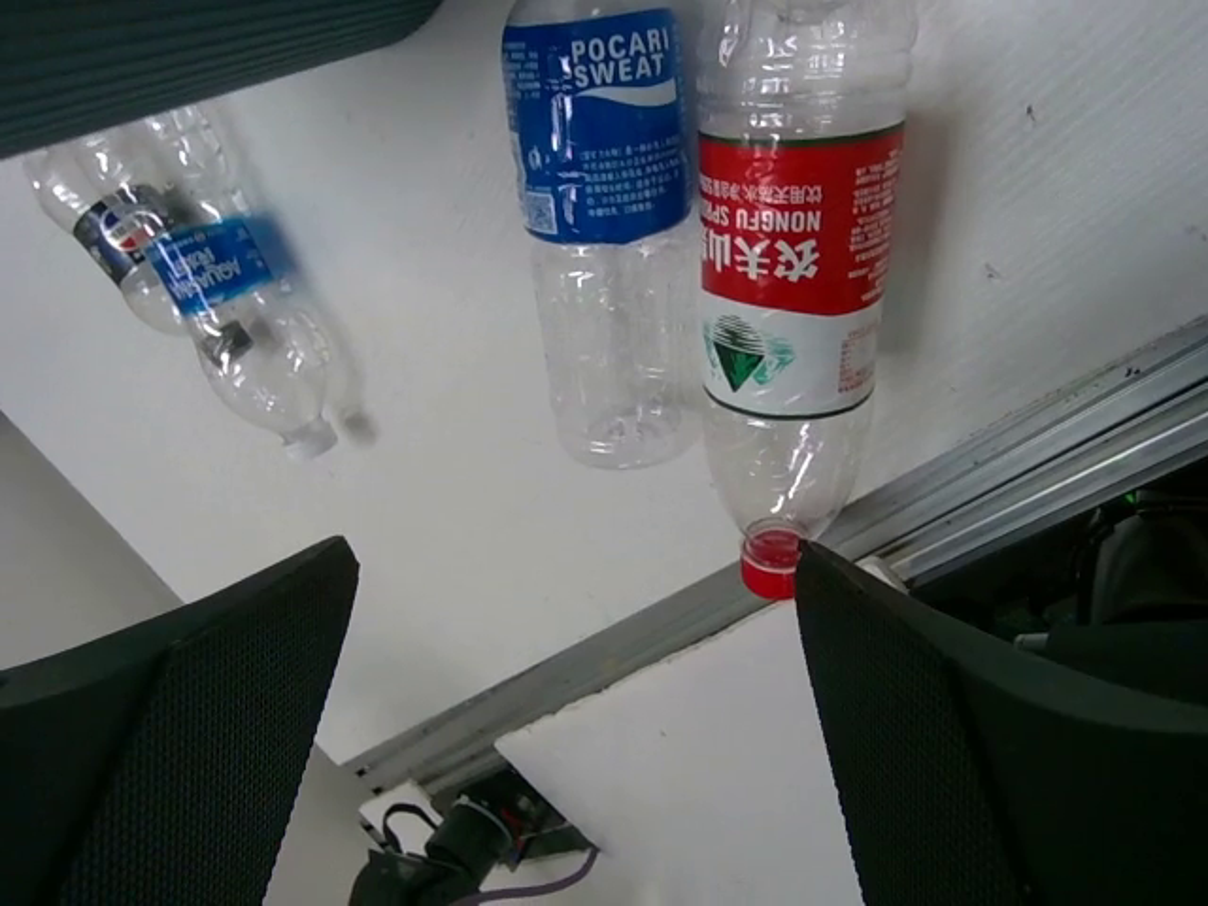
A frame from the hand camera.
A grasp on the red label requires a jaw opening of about 5.7 cm.
